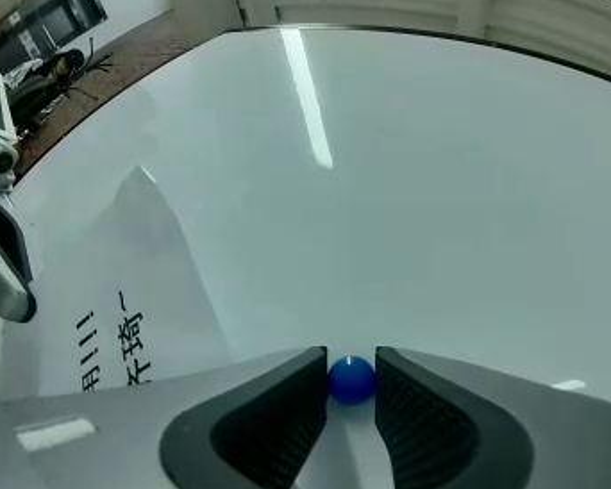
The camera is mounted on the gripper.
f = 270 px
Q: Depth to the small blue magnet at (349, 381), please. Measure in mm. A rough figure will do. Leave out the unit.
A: 105
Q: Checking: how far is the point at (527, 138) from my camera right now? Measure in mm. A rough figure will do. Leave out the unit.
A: 143
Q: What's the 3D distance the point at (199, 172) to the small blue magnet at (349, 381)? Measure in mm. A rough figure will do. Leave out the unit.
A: 183
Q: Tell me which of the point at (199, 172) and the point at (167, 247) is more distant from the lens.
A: point at (199, 172)
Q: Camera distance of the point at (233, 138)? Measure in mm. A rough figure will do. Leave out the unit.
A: 223
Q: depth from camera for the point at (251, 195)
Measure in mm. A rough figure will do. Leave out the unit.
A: 176
